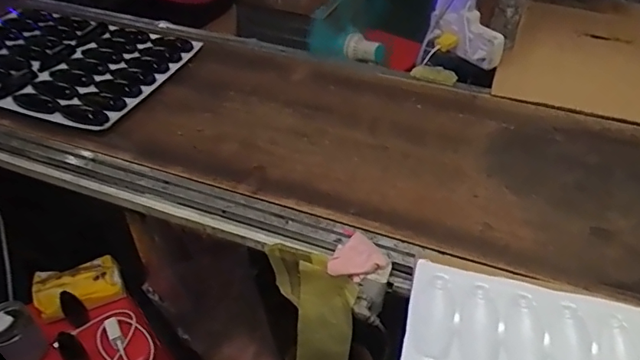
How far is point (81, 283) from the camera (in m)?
0.997
